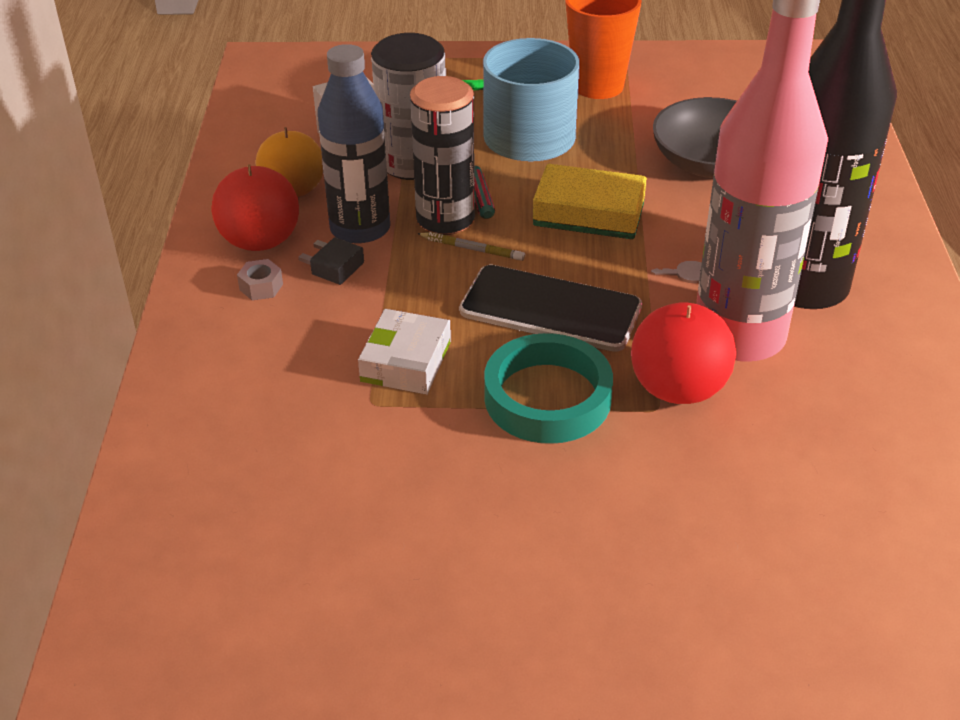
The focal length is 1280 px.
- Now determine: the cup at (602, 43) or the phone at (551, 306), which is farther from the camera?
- The cup.
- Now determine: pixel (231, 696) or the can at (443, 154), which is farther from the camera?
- The can at (443, 154).
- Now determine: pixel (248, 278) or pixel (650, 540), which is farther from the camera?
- Pixel (248, 278).
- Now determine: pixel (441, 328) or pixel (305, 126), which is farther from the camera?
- Pixel (305, 126).
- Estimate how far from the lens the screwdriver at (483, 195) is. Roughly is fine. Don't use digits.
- One thousand one hundred sixty-one millimetres.
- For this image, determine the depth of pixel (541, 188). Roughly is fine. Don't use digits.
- One thousand one hundred forty-one millimetres.
